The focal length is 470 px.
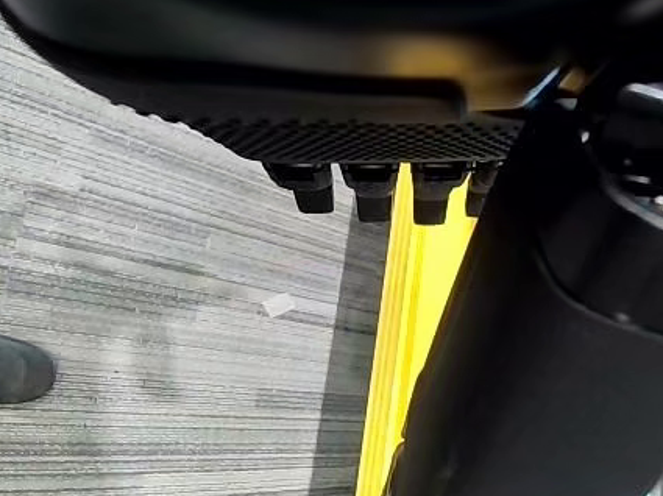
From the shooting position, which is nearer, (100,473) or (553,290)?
(553,290)

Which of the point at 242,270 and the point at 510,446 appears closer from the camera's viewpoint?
the point at 510,446

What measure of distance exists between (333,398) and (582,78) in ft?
2.43

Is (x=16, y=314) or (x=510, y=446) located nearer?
(x=510, y=446)

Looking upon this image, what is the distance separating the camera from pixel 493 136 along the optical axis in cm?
7.5

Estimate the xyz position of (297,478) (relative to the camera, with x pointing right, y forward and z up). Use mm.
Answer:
(-47, 713, -339)

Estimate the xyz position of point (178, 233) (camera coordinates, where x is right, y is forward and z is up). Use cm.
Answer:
(-19.1, 65.5, 1.7)

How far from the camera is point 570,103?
5.8 cm

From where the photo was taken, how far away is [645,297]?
55 millimetres

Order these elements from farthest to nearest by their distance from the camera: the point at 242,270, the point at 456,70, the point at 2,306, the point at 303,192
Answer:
the point at 242,270 > the point at 2,306 > the point at 303,192 > the point at 456,70

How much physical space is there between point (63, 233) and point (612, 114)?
0.64m

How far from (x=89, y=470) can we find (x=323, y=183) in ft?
1.96

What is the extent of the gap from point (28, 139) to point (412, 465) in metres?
0.63

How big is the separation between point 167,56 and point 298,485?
75.2 centimetres

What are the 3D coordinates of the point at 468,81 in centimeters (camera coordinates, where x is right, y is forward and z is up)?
(1.8, 6.0, 2.1)

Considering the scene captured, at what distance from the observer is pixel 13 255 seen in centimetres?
57.8

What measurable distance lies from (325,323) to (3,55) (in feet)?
1.65

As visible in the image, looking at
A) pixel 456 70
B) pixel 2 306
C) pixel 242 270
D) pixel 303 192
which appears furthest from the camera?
pixel 242 270

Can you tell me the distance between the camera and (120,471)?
0.61 meters

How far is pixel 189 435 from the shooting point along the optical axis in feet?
2.12

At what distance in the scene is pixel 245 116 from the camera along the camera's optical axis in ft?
0.25

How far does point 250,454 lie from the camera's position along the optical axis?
682mm

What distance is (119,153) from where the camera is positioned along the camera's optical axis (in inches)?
24.79
